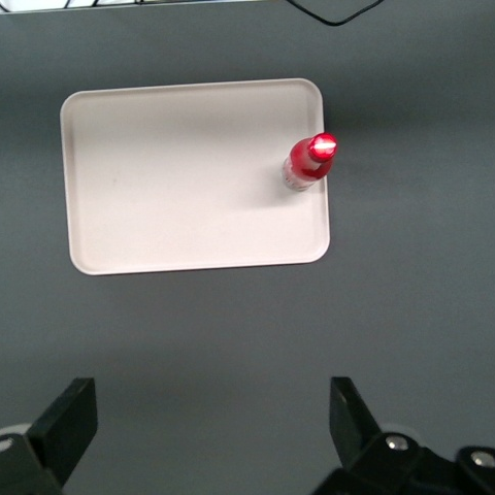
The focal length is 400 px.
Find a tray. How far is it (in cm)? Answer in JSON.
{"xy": [177, 174], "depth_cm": 58.3}
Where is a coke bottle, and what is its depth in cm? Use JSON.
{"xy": [310, 163], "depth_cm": 44.1}
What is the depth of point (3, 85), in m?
0.578
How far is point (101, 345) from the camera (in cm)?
58.8
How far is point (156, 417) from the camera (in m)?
0.590
